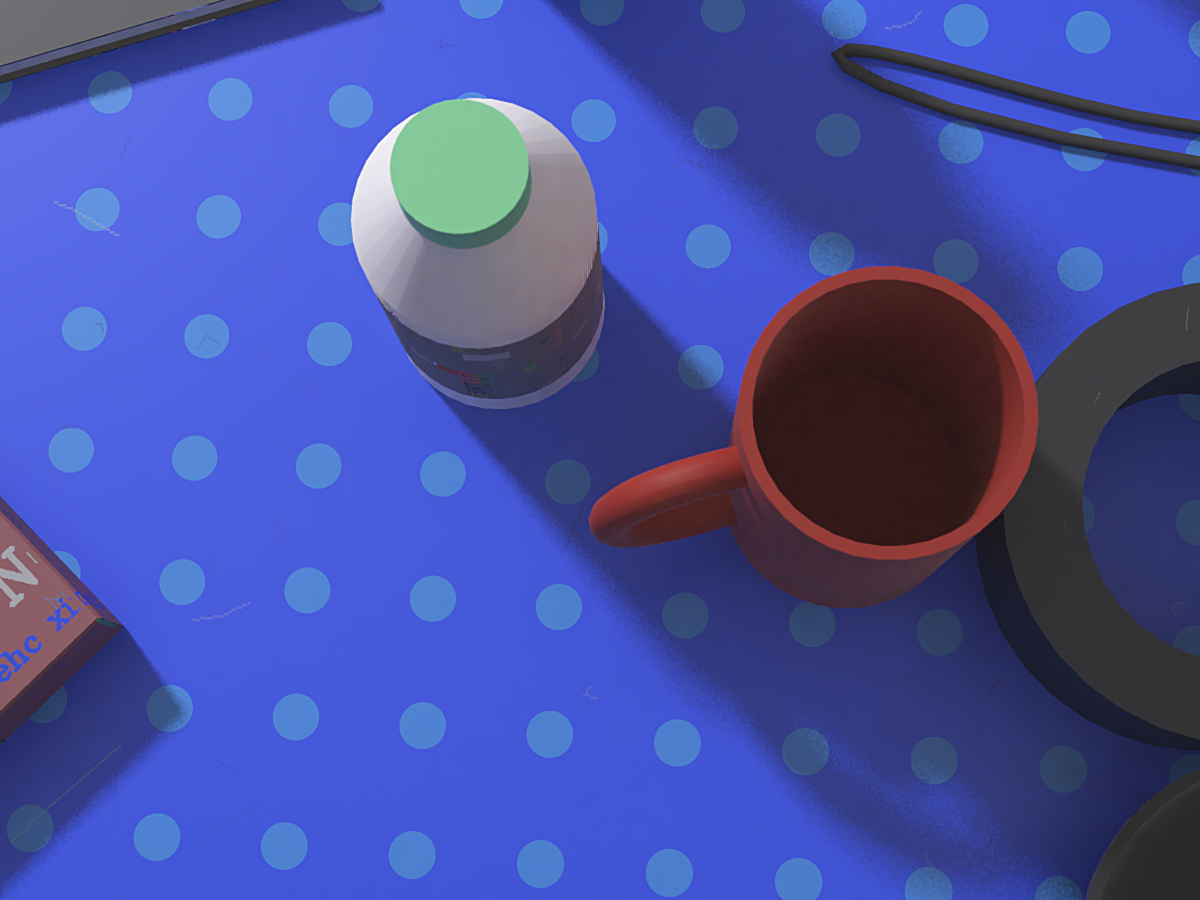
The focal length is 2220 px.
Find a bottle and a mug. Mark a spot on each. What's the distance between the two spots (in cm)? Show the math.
Bottle: pixel (483, 250), depth ≈ 49.2 cm
Mug: pixel (853, 441), depth ≈ 59.5 cm
Gap in the image plane ≈ 10.3 cm
Depth gap = 59.5 − 49.2 = 10.3 cm
Straight-line distance = √(gap in the image plane² + depth gap²) = √(10.3² + 10.3²) = 14.6 cm
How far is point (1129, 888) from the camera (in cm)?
56.5
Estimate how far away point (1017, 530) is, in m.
0.546
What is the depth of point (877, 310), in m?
0.522
